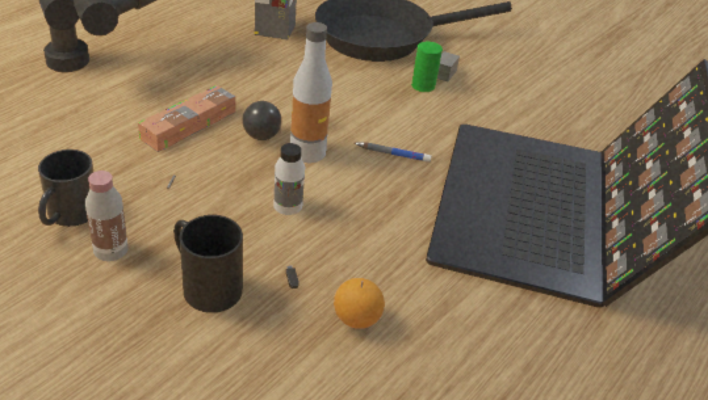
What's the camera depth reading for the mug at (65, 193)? approximately 1.02 meters
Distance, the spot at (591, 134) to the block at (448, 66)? approximately 0.28 meters
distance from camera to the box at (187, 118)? approximately 1.23 meters
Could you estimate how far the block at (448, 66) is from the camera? approximately 1.44 meters
